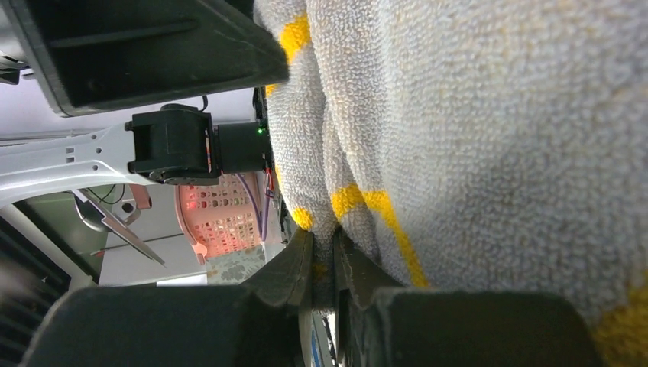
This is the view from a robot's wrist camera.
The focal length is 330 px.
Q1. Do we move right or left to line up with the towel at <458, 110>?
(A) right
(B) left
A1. A

